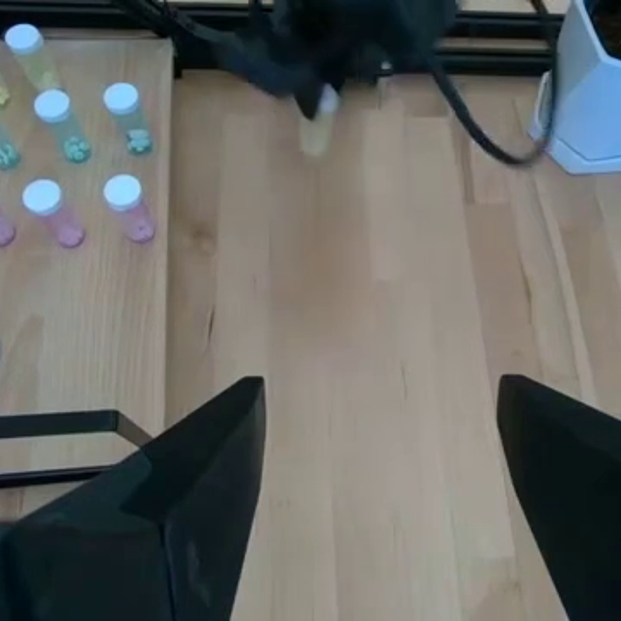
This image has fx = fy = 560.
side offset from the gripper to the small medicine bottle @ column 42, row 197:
left 0.22 m
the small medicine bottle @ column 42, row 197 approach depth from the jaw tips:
0.30 m
